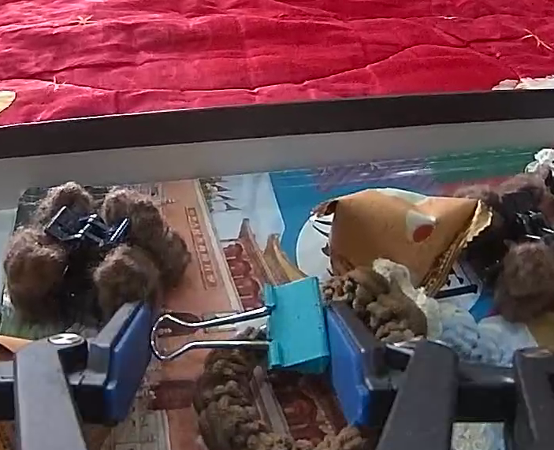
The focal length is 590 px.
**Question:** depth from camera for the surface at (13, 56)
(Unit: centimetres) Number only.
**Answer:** 35.1

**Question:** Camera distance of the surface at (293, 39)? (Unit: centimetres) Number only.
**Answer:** 37.8

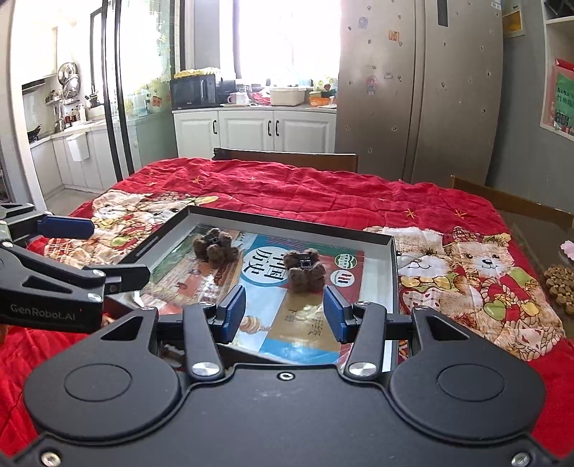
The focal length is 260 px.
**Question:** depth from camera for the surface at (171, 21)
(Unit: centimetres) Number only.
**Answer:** 172.4

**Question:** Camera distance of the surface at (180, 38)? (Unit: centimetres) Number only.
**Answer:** 188.1

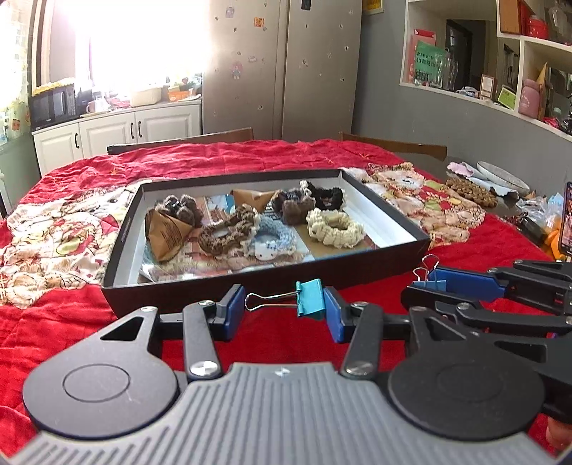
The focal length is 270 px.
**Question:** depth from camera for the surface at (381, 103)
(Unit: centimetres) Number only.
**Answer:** 136.4

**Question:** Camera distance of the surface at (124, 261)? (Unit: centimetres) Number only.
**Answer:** 23.2

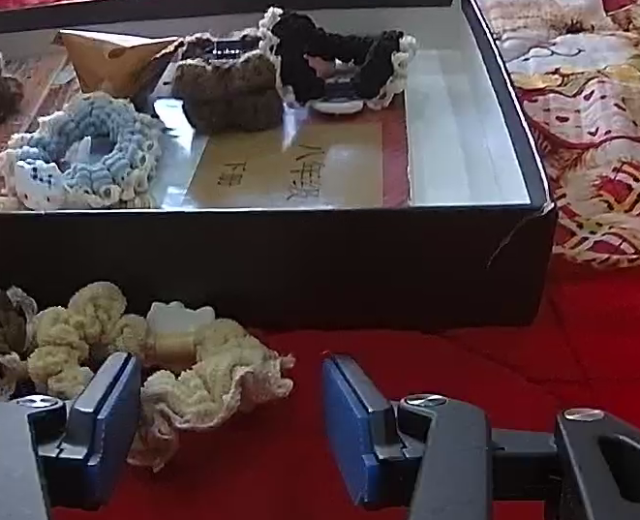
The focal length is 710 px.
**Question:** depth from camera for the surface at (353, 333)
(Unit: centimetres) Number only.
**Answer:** 21.2

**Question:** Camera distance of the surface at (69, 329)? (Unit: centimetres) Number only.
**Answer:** 18.7

